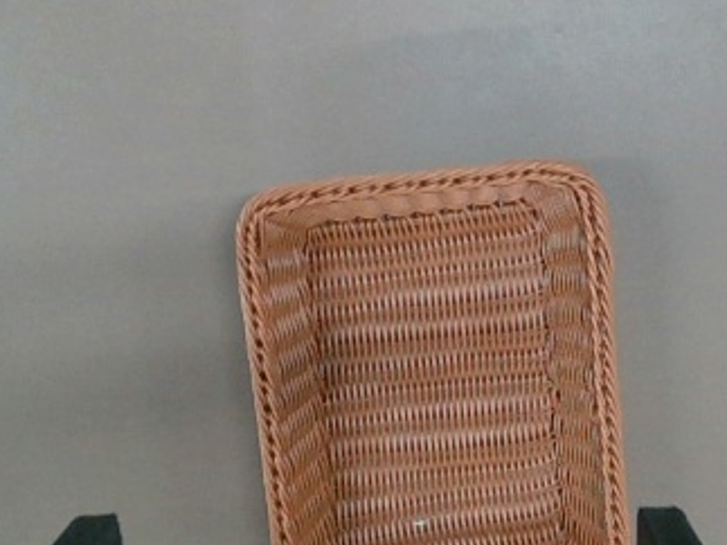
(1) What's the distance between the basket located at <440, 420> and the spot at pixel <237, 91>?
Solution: The distance is about 280 millimetres.
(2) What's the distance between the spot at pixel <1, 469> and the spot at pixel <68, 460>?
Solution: The distance is about 52 millimetres.
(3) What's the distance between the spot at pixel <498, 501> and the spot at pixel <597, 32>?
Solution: The distance is about 351 millimetres.
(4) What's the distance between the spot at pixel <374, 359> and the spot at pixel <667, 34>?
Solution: The distance is about 312 millimetres.
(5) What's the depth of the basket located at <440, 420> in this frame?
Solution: Approximately 651 millimetres.
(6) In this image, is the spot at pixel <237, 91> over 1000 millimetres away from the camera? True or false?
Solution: false
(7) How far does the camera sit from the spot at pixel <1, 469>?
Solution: That's 687 millimetres.
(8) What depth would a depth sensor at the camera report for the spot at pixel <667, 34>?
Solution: The depth is 583 millimetres.
